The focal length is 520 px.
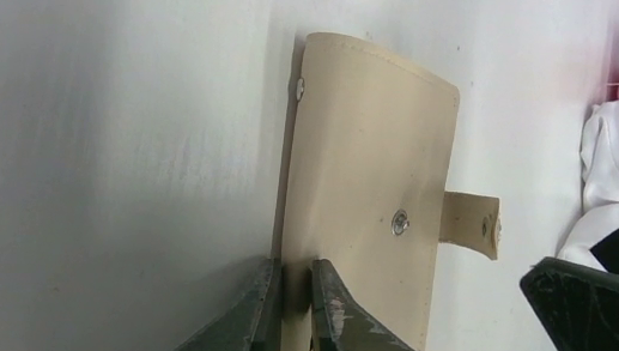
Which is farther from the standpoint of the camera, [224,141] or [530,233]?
[530,233]

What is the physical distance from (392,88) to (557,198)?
24.5 cm

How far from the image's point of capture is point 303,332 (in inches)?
5.82

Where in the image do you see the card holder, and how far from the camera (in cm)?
(368, 170), 16.1 cm

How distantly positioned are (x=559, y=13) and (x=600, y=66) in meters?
0.114

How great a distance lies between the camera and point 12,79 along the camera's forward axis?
3.78 inches

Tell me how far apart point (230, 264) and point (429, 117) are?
0.087m

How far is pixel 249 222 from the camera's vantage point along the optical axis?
0.142 m

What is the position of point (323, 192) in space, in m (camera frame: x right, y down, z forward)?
(0.004, 0.005, 0.149)

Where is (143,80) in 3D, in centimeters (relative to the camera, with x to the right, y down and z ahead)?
(-3.7, -2.1, 11.7)

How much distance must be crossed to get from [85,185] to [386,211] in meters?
0.095

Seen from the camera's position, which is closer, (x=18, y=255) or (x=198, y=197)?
(x=18, y=255)

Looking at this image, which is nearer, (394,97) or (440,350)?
(394,97)

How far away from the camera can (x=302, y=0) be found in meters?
0.156

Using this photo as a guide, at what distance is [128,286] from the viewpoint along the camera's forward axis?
11.5 centimetres

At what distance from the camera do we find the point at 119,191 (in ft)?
0.369

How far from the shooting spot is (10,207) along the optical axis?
3.78 inches

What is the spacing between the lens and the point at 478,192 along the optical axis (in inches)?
10.14
